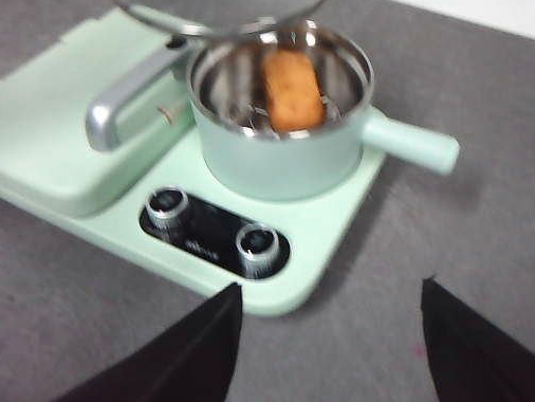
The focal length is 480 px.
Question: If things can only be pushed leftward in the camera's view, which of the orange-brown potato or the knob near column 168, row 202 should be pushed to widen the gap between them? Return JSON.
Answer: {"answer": "the knob"}

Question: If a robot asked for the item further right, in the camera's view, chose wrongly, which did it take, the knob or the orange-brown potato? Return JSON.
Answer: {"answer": "the knob"}

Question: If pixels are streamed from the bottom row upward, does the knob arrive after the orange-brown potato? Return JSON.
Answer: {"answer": "no"}

